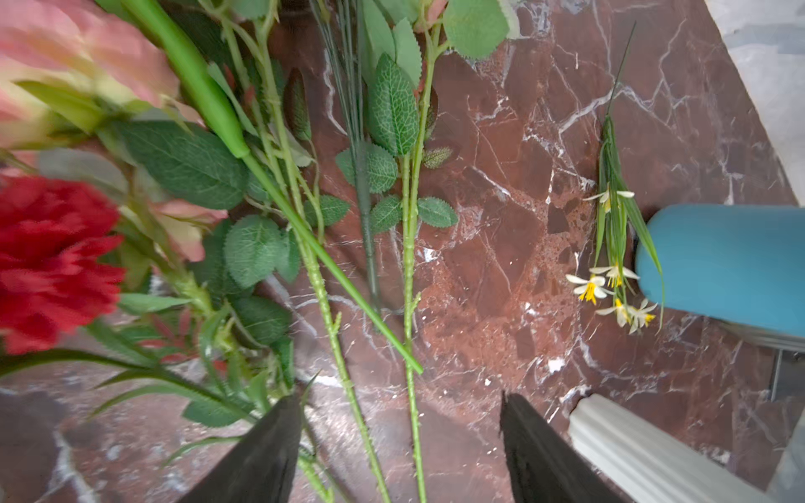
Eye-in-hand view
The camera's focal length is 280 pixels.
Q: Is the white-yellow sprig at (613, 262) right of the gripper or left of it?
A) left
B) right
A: B
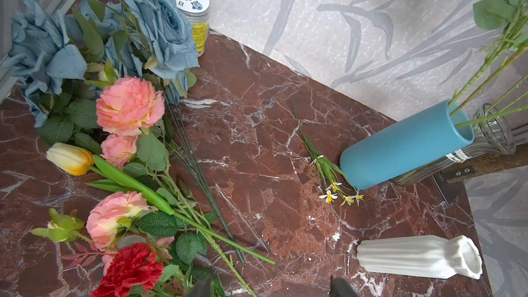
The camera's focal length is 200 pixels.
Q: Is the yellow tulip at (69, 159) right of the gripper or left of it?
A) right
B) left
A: B
